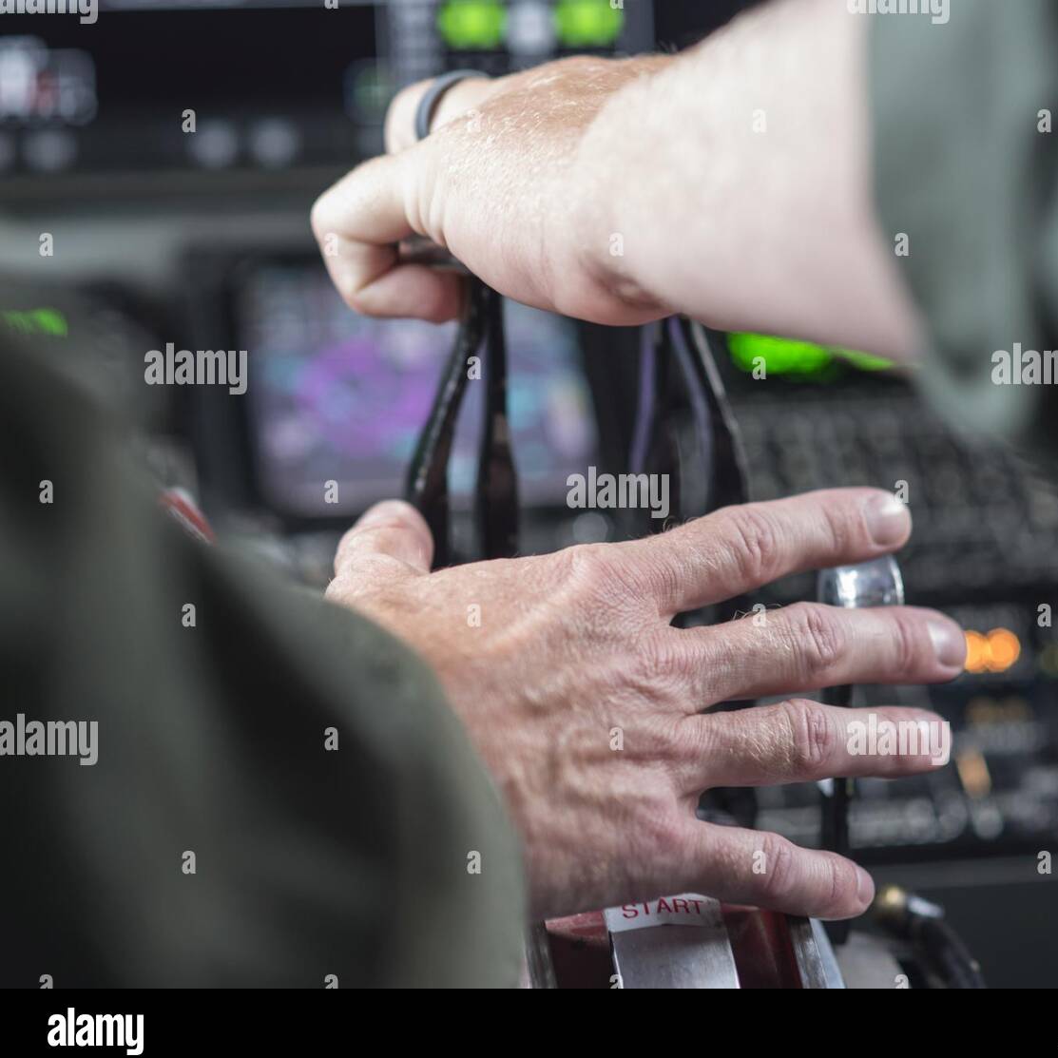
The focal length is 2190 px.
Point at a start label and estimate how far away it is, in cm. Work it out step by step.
Location: (665, 913)
Endpoints: (605, 917), (720, 909)
Apparent size = √((720 - 605)² + (917 - 909)²) = 115 px
Actual size ≈ 3.8 cm
Distance = focal length × actual size / apparent size = 2190 × 3.8 / 115 = 72.4 cm
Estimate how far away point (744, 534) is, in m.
0.73
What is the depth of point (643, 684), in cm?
70.3
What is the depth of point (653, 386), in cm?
81.7
